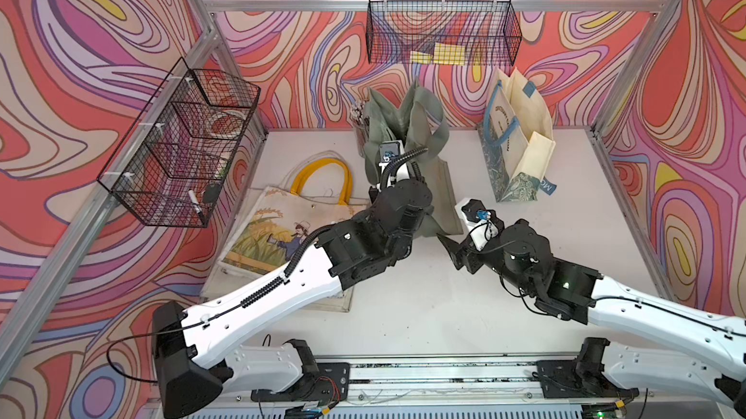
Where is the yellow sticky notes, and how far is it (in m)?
(442, 53), 0.934 m
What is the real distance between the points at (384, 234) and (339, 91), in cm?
77.0
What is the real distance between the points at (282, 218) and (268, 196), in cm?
7.6
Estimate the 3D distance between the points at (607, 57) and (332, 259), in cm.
101.6
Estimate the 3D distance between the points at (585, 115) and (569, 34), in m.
0.342
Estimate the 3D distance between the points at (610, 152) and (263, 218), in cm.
113.2
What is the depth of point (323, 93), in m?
1.157
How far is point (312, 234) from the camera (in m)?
0.492
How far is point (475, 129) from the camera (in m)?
1.251
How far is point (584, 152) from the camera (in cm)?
117.4
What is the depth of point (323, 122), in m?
1.254
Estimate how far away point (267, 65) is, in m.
1.073
